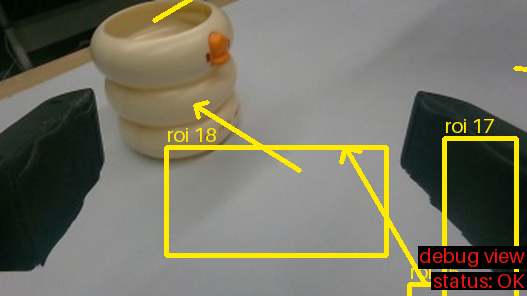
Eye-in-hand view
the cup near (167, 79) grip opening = 95 millimeters
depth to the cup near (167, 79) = 216 millimeters
